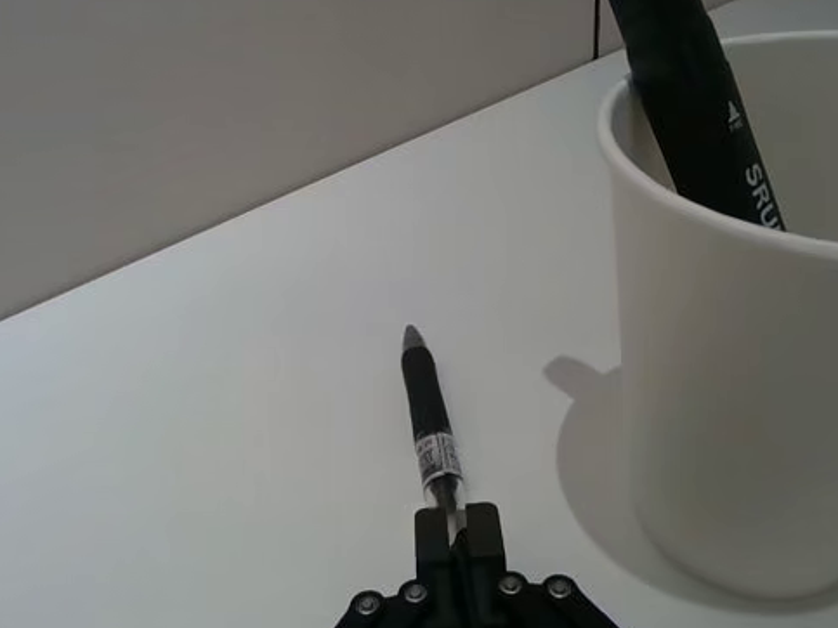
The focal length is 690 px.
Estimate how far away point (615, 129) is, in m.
0.134
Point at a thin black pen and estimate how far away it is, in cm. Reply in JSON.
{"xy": [429, 418], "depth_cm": 22.4}
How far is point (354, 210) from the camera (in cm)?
34.7
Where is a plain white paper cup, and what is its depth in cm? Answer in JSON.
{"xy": [774, 412], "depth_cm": 12.2}
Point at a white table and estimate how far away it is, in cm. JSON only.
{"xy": [132, 552], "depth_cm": 21.2}
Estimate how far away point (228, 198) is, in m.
0.353
